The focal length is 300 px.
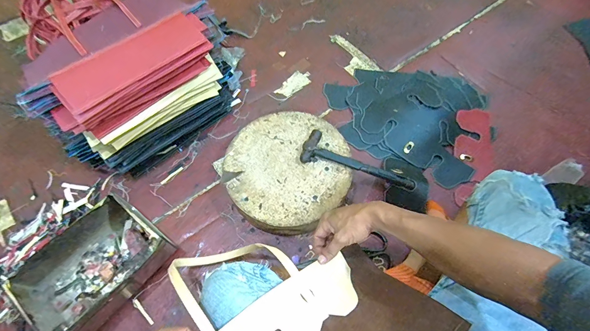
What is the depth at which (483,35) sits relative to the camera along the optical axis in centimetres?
112.2

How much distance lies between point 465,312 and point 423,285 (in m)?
0.113

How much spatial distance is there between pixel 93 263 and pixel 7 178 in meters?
0.375

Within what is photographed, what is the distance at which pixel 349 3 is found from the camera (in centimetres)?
118.0

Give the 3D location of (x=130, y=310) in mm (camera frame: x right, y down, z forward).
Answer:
(-333, 294, 613)

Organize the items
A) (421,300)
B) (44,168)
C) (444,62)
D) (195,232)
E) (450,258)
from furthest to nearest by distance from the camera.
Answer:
(444,62), (44,168), (195,232), (421,300), (450,258)

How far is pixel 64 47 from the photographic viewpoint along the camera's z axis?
762 millimetres

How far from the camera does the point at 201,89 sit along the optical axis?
2.497 ft

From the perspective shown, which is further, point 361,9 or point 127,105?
point 361,9

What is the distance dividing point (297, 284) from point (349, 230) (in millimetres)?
122

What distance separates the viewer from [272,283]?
1.625ft

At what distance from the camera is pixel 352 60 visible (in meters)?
0.993

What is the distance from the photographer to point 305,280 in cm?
49.4

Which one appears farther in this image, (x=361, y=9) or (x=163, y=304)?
(x=361, y=9)

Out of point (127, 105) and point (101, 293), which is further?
point (127, 105)

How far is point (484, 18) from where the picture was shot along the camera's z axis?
1.144m

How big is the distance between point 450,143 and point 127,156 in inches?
32.45

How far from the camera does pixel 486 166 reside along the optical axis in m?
0.808

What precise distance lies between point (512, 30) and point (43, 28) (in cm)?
159.9

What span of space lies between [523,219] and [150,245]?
2.096ft

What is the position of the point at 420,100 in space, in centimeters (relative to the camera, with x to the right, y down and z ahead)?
(35.1, -18.3, 84.7)

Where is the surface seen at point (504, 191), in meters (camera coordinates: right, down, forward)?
(0.333, 0.042, 0.481)

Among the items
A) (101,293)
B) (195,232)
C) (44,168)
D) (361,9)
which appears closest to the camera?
(101,293)
